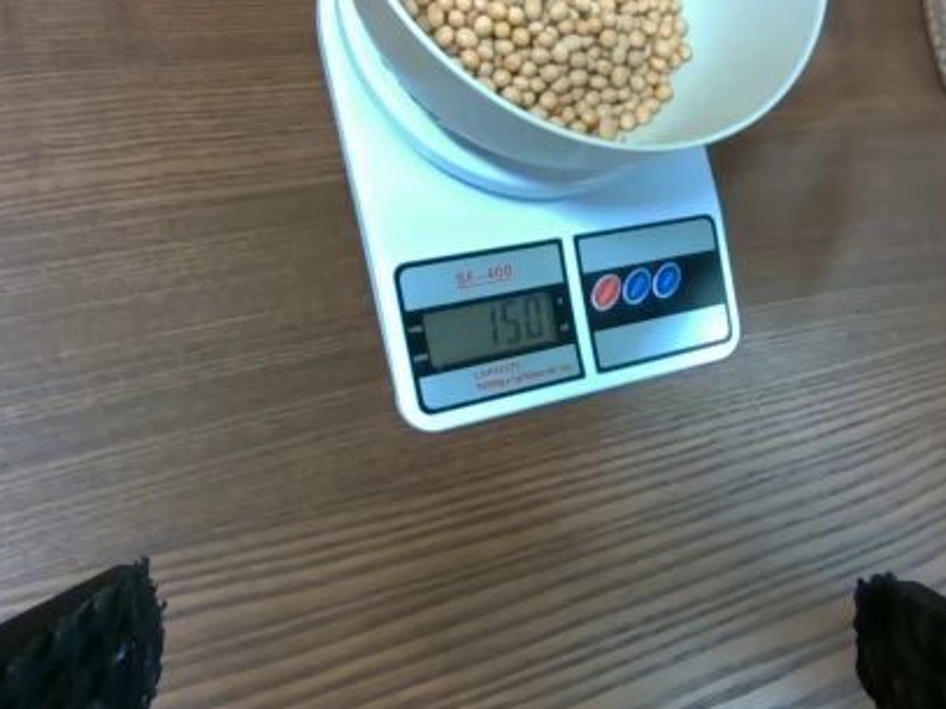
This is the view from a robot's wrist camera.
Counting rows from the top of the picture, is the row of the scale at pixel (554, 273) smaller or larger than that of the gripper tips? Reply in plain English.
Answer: The row number is smaller for the scale at pixel (554, 273).
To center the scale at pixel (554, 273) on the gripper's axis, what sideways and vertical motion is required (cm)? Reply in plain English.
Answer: To center the scale at pixel (554, 273) on the tool axis, the gripper moves 1.0 cm right and 3.2 cm down.
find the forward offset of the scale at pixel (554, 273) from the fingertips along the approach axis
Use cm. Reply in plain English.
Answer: To be level with the scale at pixel (554, 273), the gripper must still advance 20.5 cm.
